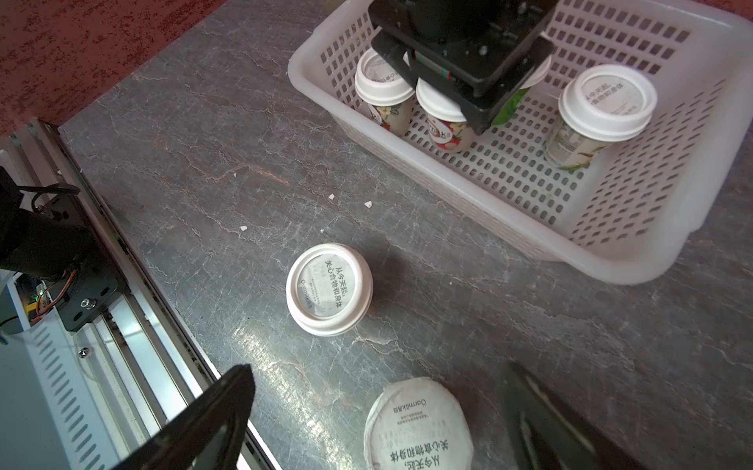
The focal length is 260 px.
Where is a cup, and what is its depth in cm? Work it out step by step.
Location: (385, 92)
Edges: (357, 68), (410, 120)
Size in the image = √((410 - 357)² + (120 - 68)²) = 74 px
Real size ≈ 8.3 cm
Depth = focal length · real size / size in the image = 260 · 8.3 / 74 = 29.2 cm
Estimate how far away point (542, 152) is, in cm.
30.8
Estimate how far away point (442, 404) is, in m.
0.183
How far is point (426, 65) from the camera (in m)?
0.187
